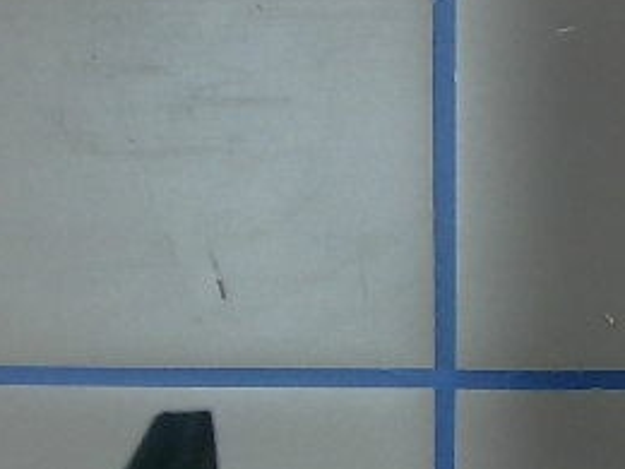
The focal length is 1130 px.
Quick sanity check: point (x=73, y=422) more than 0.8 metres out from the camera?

No.

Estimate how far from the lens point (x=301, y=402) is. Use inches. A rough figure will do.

22 inches.

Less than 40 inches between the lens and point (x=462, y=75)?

Yes.

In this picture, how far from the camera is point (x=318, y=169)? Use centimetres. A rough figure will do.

50 centimetres.

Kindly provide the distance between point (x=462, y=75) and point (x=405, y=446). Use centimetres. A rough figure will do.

18 centimetres.

